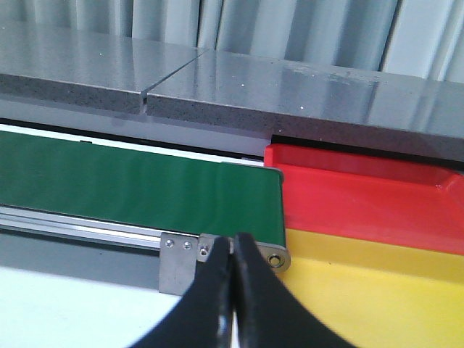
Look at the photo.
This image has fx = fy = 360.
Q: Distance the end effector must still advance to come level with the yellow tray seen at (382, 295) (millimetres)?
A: 196 mm.
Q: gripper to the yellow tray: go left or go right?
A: Right.
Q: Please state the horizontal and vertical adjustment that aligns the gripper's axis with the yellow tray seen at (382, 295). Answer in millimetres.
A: 149 mm right, 178 mm down.
